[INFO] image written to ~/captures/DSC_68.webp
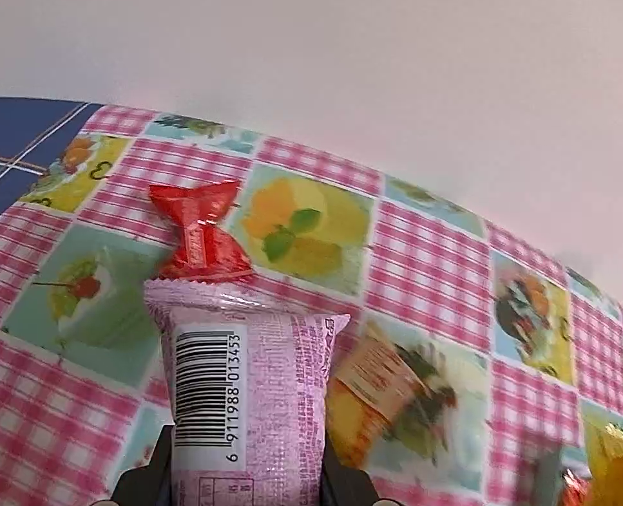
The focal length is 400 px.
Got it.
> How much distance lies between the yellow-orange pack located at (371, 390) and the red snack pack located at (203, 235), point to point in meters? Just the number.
0.147
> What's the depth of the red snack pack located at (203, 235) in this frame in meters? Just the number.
0.261
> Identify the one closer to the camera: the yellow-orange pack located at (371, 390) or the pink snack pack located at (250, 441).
pink snack pack
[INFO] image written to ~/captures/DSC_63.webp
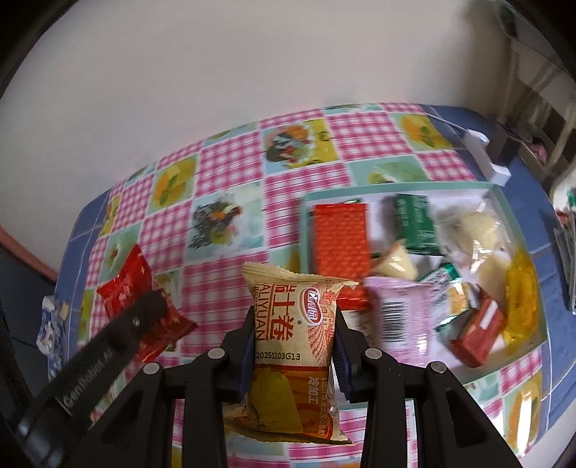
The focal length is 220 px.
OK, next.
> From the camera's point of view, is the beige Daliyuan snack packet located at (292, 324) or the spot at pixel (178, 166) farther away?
spot at pixel (178, 166)
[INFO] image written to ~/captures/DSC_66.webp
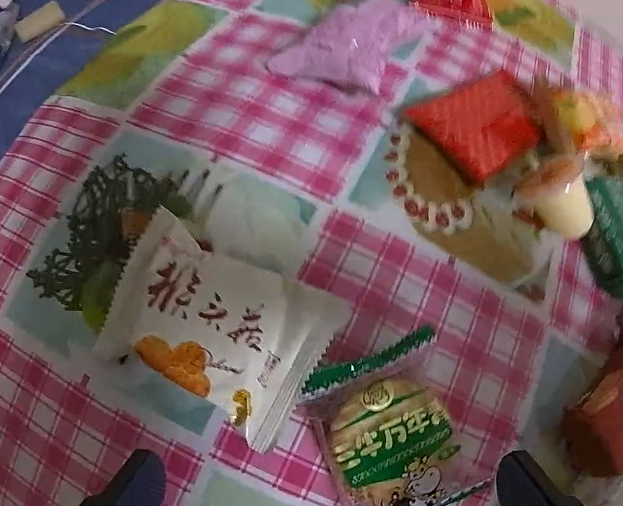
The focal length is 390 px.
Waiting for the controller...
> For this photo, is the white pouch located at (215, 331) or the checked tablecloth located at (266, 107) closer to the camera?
white pouch
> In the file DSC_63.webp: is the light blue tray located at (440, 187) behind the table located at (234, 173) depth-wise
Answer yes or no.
no
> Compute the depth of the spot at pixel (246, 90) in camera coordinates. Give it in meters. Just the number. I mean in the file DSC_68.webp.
0.386
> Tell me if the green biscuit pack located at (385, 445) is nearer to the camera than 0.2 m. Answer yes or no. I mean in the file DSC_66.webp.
yes
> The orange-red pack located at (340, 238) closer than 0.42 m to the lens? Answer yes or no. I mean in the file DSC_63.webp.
yes
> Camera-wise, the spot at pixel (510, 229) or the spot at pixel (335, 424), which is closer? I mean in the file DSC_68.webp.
spot at pixel (335, 424)
